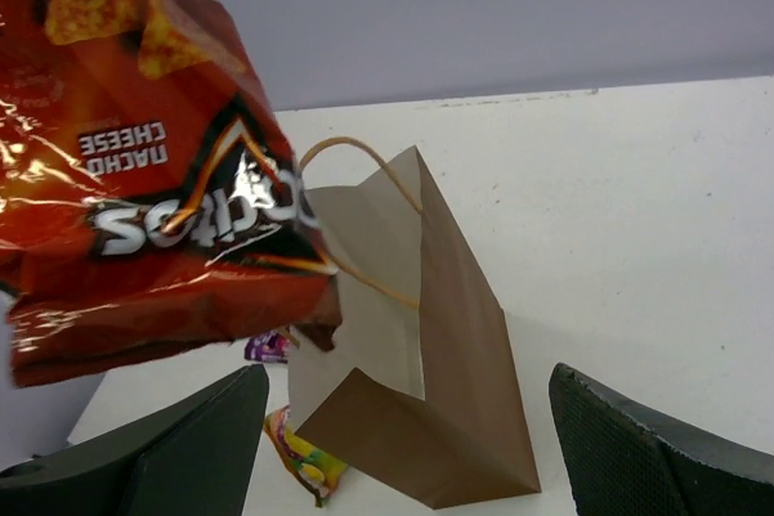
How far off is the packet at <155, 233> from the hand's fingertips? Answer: 12.2 cm.
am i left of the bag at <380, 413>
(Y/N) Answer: N
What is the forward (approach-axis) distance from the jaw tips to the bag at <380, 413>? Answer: About 6.6 cm, forward only.
